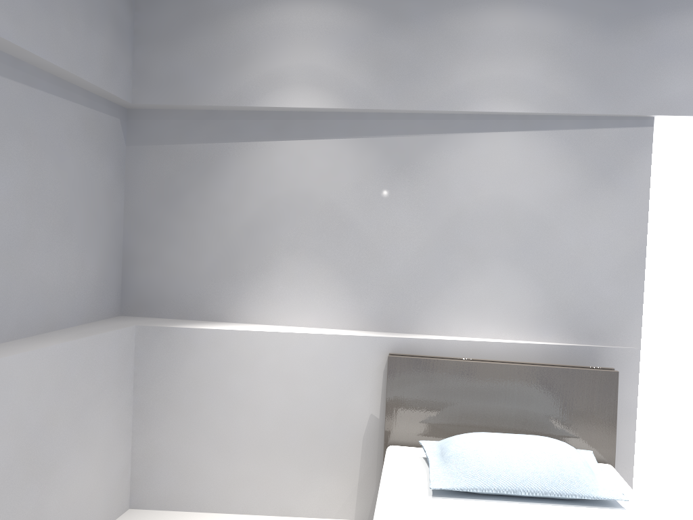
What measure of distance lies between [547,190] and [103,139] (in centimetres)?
219

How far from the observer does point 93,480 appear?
262 centimetres

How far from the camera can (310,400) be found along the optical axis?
290cm

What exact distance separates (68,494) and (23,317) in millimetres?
744

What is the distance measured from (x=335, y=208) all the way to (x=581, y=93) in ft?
4.26

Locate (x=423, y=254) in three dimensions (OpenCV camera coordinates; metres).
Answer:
(0.38, -0.03, 2.99)

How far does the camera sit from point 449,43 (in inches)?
114

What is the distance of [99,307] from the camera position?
2.99 metres

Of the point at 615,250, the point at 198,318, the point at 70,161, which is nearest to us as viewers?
the point at 70,161

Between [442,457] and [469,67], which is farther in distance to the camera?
[469,67]

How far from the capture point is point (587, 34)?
9.27 ft

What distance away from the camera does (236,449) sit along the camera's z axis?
2.91 m

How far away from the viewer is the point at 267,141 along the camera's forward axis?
308 centimetres

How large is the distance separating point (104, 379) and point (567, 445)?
1990 millimetres

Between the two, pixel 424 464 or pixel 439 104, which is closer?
pixel 424 464

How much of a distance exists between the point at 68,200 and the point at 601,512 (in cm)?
251

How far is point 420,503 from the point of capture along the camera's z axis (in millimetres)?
2145

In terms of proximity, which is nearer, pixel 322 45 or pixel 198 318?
pixel 322 45

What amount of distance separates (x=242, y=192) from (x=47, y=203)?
0.93 meters

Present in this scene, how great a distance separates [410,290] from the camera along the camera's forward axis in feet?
9.86

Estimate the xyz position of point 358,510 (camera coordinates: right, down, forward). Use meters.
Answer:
(0.06, 1.21, 2.91)

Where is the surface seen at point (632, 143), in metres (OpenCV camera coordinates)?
(1.36, -0.55, 2.85)

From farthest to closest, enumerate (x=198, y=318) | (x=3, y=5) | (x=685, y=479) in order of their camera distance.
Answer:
(x=685, y=479) → (x=198, y=318) → (x=3, y=5)
